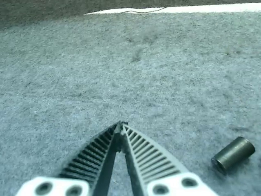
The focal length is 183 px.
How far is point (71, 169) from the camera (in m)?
0.08
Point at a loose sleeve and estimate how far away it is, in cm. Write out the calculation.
Pixel: (233, 154)
Edges: (216, 168), (250, 142)
Apparent size = √((250 − 216)² + (168 − 142)²) = 43 px
True size ≈ 3.7 cm
Depth = focal length × true size ÷ apparent size = 183 × 3.7 ÷ 43 = 15.7 cm
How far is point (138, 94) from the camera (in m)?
0.23
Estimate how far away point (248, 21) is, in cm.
27.1
